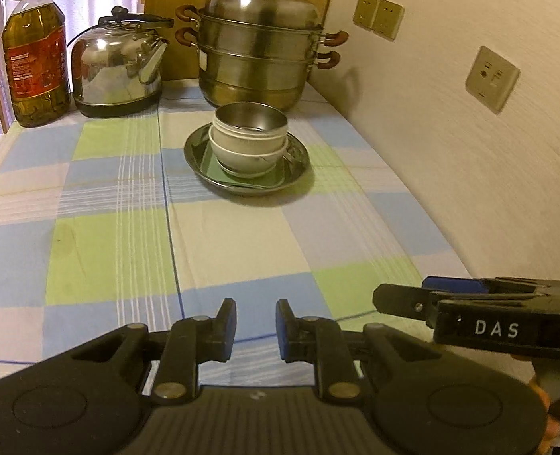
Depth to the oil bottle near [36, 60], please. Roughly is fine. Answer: About 39 cm.
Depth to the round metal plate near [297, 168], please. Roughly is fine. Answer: About 50 cm.
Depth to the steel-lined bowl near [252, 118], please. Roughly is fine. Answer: About 47 cm.
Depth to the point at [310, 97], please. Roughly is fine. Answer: About 79 cm.
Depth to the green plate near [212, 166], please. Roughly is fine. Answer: About 49 cm.
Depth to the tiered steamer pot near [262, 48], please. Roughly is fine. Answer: About 52 cm.
